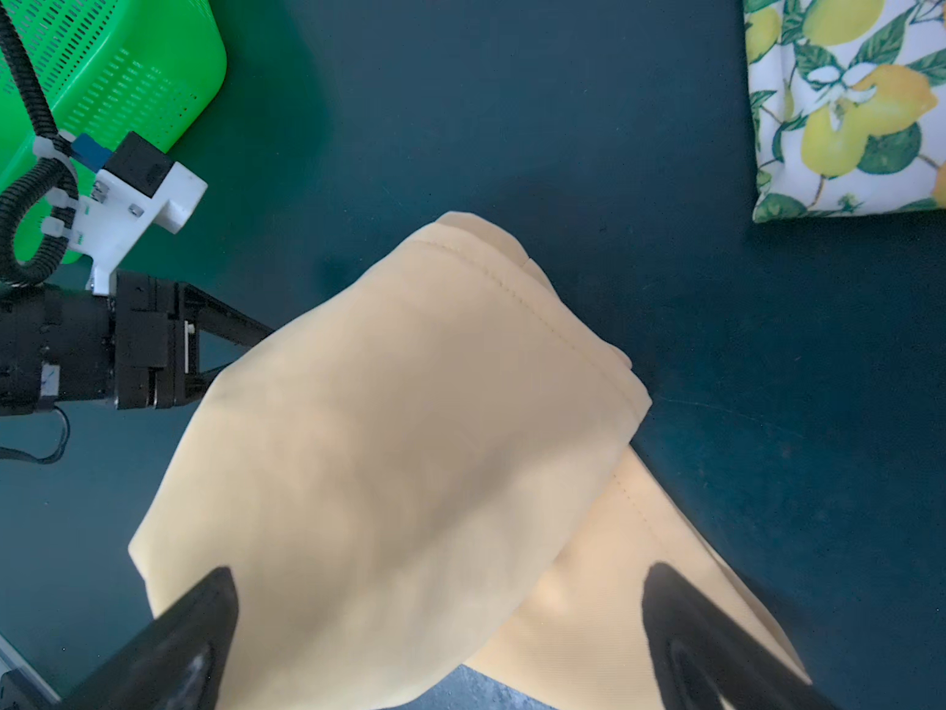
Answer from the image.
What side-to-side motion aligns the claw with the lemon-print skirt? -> Right: 6.4 inches.
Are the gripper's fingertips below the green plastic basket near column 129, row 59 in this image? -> Yes.
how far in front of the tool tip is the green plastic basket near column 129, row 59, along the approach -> 12.5 inches.
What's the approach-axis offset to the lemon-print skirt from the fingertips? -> 4.5 inches.
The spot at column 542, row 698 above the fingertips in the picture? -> No.
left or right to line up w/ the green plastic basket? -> Left.
